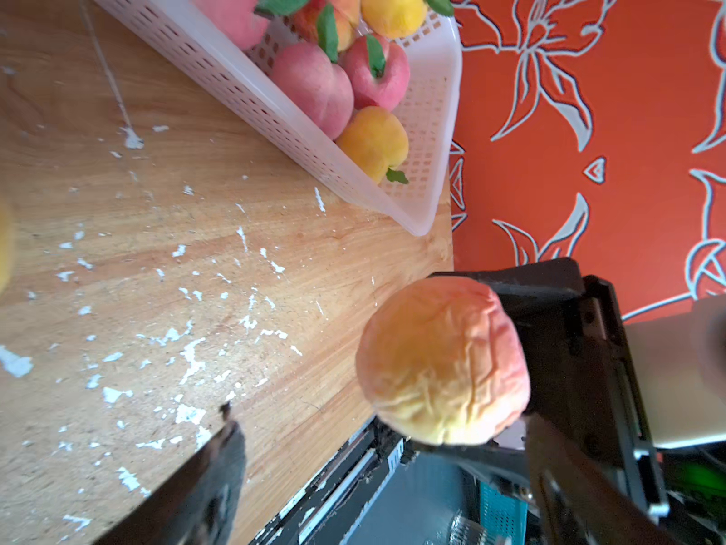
- I want to know how far the spot at (635, 265) is from the camera.
(1) 2060 millimetres
(2) 1056 millimetres
(3) 541 millimetres
(4) 4020 millimetres
- (3)
- What's the z-distance of the spot at (597, 23) from the camera?
(1) 790 millimetres
(2) 1257 millimetres
(3) 497 millimetres
- (3)
- Relative to the spot at (69, 299), how far back does the spot at (501, 67) sit?
(1) 402 millimetres
(2) 773 millimetres
- (1)
- Is the spot at (700, 131) less than 200 millimetres from the camera?
(1) Yes
(2) No
- (2)
